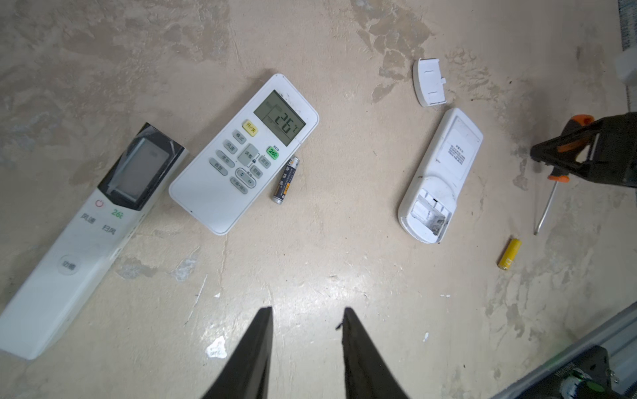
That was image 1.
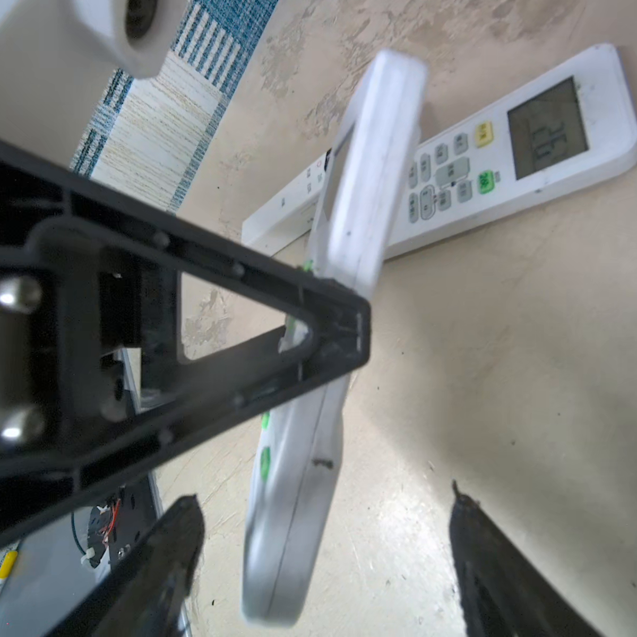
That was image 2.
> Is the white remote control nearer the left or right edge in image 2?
right
